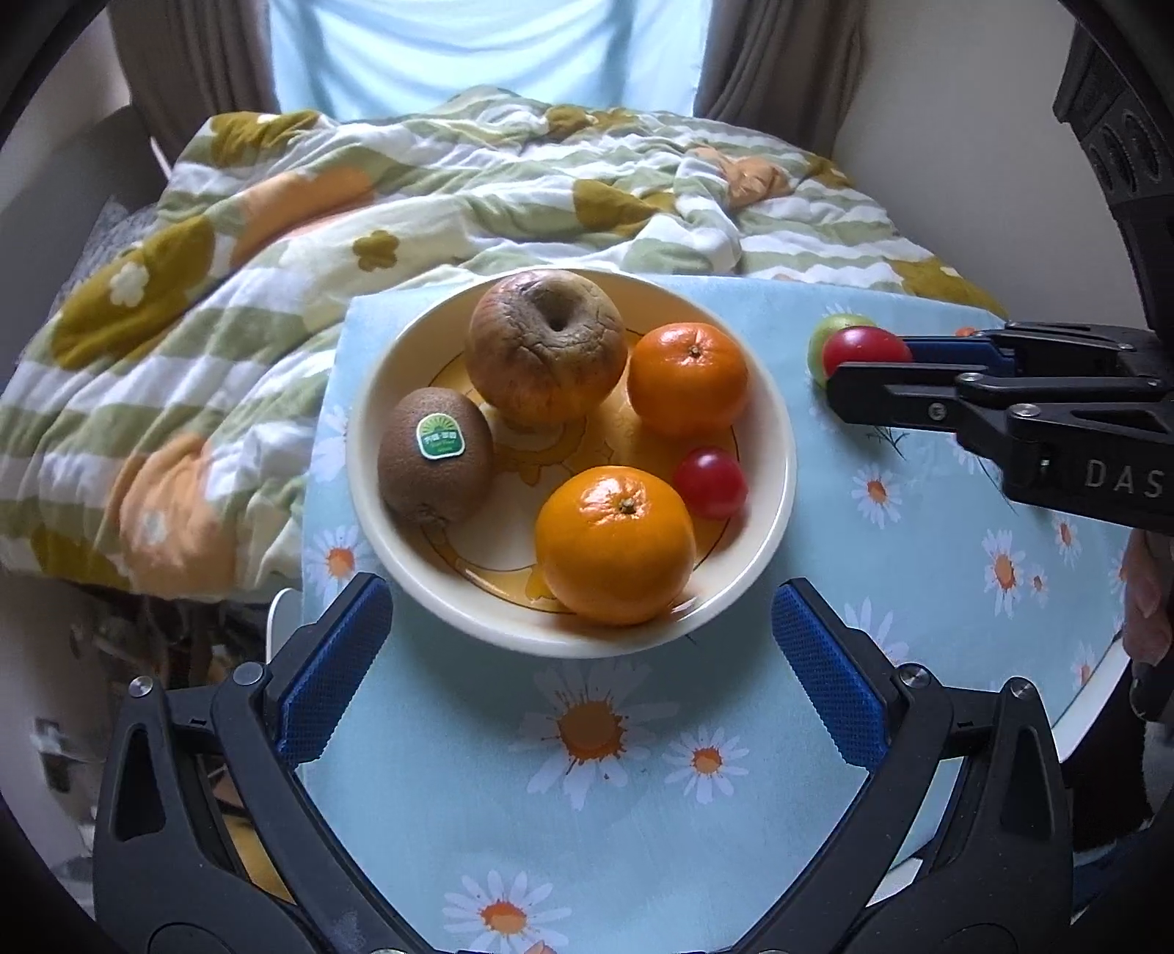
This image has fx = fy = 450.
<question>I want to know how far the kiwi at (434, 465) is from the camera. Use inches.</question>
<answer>6.5 in.</answer>
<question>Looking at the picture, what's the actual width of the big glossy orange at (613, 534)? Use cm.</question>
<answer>5.5 cm.</answer>
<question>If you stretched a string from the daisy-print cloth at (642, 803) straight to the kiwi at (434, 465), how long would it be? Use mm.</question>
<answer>160 mm.</answer>
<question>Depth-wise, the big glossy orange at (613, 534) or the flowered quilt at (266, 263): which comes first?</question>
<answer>The big glossy orange.</answer>
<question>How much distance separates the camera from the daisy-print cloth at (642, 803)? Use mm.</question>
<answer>140 mm.</answer>
